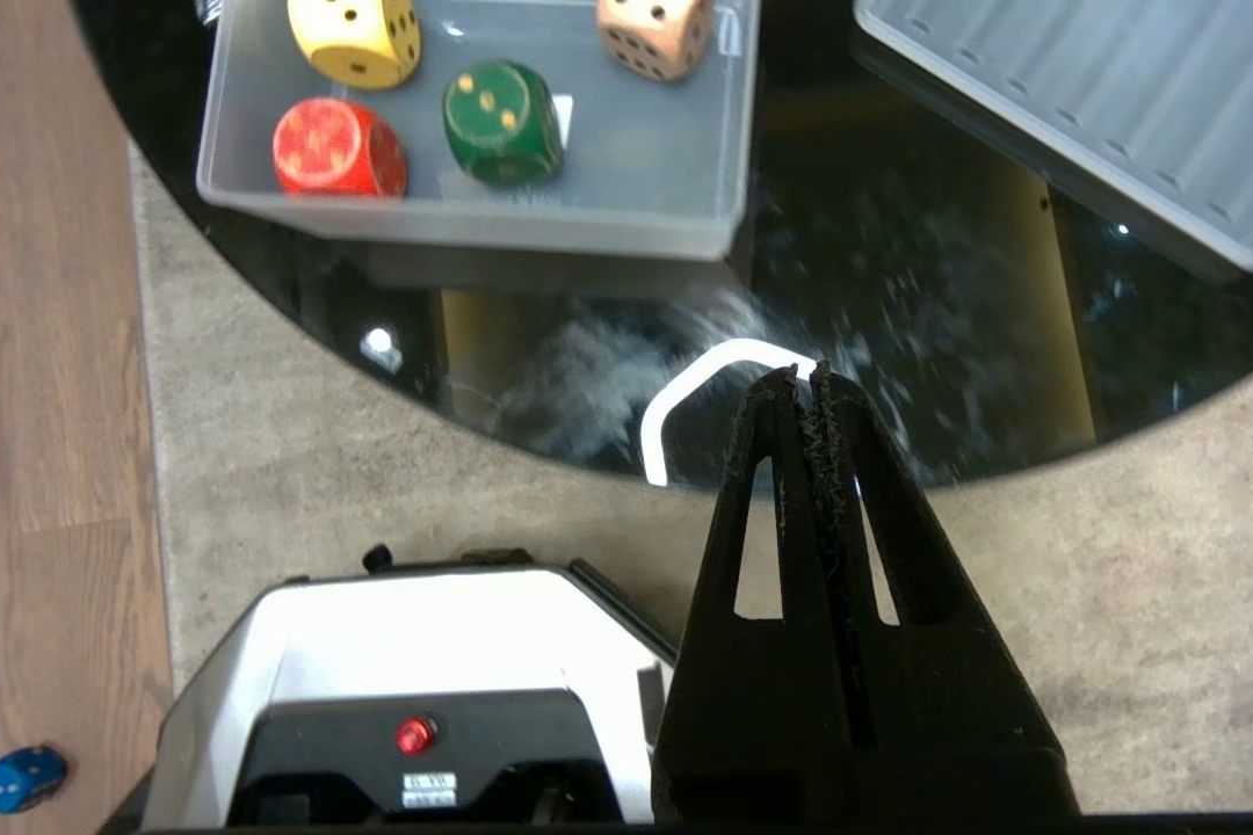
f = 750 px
Q1. In a left-right flipped copy of this picture, which side would the beige die at (654,56) be on relative to the red-orange die at (335,146), left or right?
A1. Left

Q2. If the yellow die at (355,33) were turned to face toward the beige die at (654,56), which way would it face in the image, left or right?
A2. Right

Q3. Would the yellow die at (355,33) be in the half of this photo touching the neighbouring image if the neighbour went on the right?
A3. No

